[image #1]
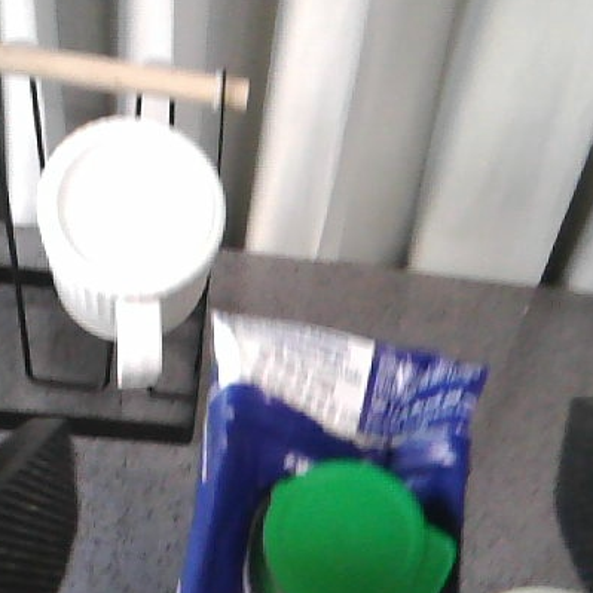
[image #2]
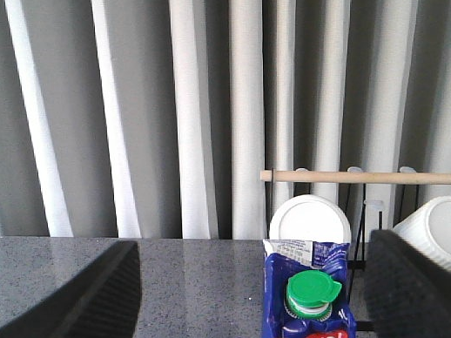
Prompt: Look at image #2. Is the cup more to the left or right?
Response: right

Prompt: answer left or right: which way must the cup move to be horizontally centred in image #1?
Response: right

